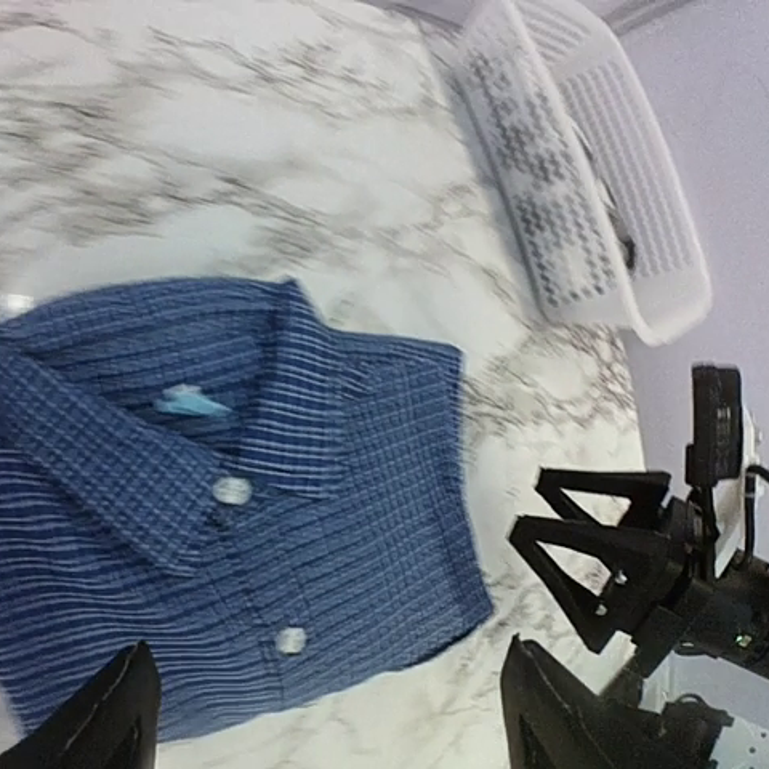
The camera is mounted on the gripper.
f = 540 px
To avoid the white button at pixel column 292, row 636, the gripper should sidestep right.
The sideways direction that takes the gripper toward the navy checked shirt at pixel column 281, row 540 is left.
